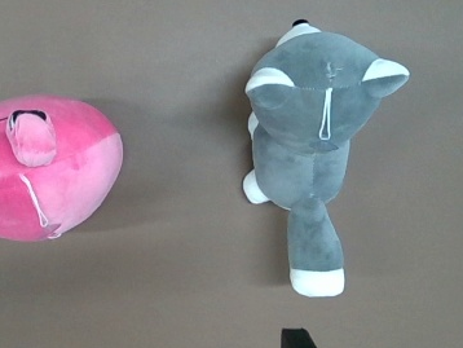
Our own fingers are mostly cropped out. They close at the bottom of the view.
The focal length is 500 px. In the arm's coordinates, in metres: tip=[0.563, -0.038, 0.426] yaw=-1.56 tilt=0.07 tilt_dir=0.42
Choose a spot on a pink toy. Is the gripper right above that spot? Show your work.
Pink toy: at (27, 167)
Where the gripper would land: (164, 187)
Gap right in the image ≈ -0.113 m
Gap up in the image ≈ 0.037 m
Image right, in the arm's axes = (cos(yaw), sin(yaw)) = (cos(-1.56), sin(-1.56)) = (0.011, -1.000)
Image up, in the arm's axes = (-sin(yaw), cos(yaw)) = (1.000, 0.011)
Move = gap right × image right + gap up × image up = -0.113 × (0.011, -1.000) + 0.037 × (1.000, 0.011) = (0.036, 0.113) m
New position = tip + move = (0.563, -0.038) + (0.036, 0.113) = (0.599, 0.075) m
Distance to move = √(0.036² + 0.113²) = 0.119 m
Lined up (within 0.02 m)? 0.119 ≥ 0.02, so no
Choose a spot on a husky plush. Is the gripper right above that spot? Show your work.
Husky plush: at (314, 89)
Where the gripper would land: (164, 187)
Gap right in the image ≈ 0.133 m
Gap up in the image ≈ 0.102 m
Image right, in the arm's axes = (cos(yaw), sin(yaw)) = (cos(-1.56), sin(-1.56)) = (0.011, -1.000)
Image up, in the arm's axes = (-sin(yaw), cos(yaw)) = (1.000, 0.011)
Move = gap right × image right + gap up × image up = 0.133 × (0.011, -1.000) + 0.102 × (1.000, 0.011) = (0.103, -0.132) m
New position = tip + move = (0.563, -0.038) + (0.103, -0.132) = (0.666, -0.170) m
Distance to move = √(0.103² + (-0.132)²) = 0.167 m
Lined up (within 0.02 m)? 0.167 ≥ 0.02, so no
